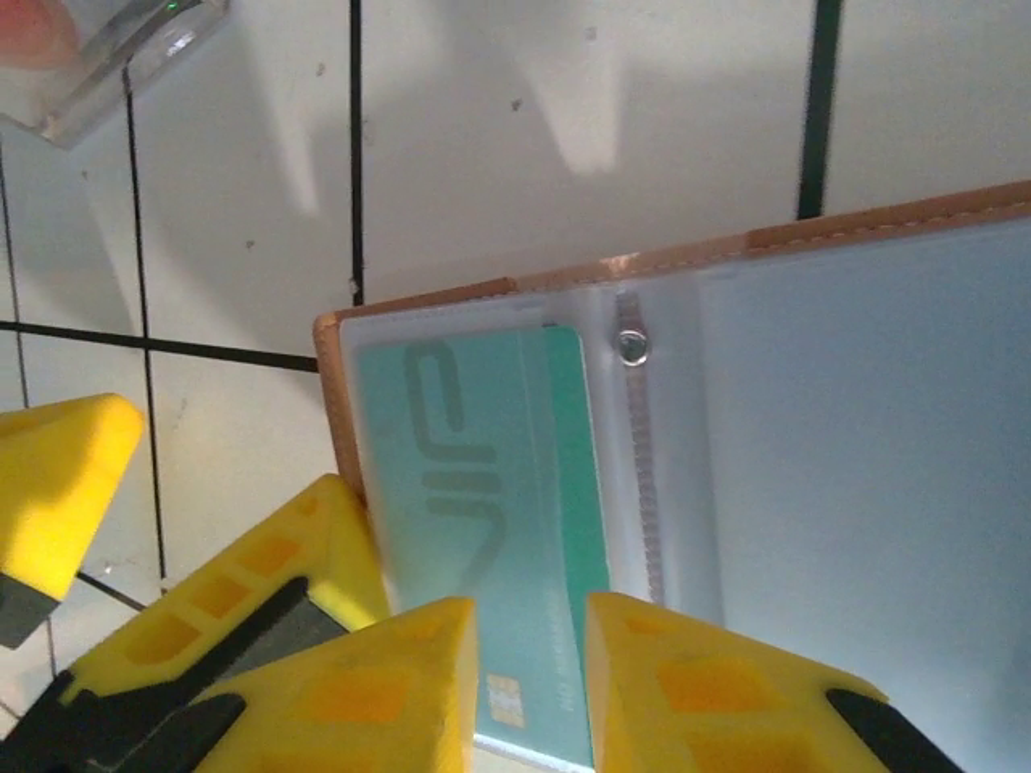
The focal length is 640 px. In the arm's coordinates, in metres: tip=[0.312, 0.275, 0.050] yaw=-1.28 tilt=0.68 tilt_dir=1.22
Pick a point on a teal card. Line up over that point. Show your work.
Teal card: at (484, 498)
Where the gripper would land: (609, 570)
Offset right in the picture ≈ -0.026 m
Offset up in the picture ≈ 0.012 m
Picture right, in the arm's axes = (cos(yaw), sin(yaw)) = (cos(-1.28), sin(-1.28)) = (0.287, -0.958)
Picture up, in the arm's axes = (-sin(yaw), cos(yaw)) = (0.958, 0.287)
Move = offset right × picture right + offset up × picture up = -0.026 × (0.287, -0.958) + 0.012 × (0.958, 0.287) = (0.004, 0.028) m
New position = tip + move = (0.312, 0.275) + (0.004, 0.028) = (0.316, 0.303) m
Distance to move = √(0.004² + 0.028²) = 0.028 m
Lined up already (within 0.02 m)? 0.028 ≥ 0.02, so no
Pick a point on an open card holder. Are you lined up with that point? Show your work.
Open card holder: at (838, 419)
Where the gripper would land: (609, 570)
Offset right in the picture ≈ 0.036 m
Offset up in the picture ≈ 0.029 m
Picture right, in the arm's axes = (cos(yaw), sin(yaw)) = (cos(-1.28), sin(-1.28)) = (0.287, -0.958)
Picture up, in the arm's axes = (-sin(yaw), cos(yaw)) = (0.958, 0.287)
Move = offset right × picture right + offset up × picture up = 0.036 × (0.287, -0.958) + 0.029 × (0.958, 0.287) = (0.038, -0.026) m
New position = tip + move = (0.312, 0.275) + (0.038, -0.026) = (0.350, 0.249) m
Distance to move = √(0.038² + (-0.026)²) = 0.046 m
Lined up (within 0.02 m)? 0.046 ≥ 0.02, so no
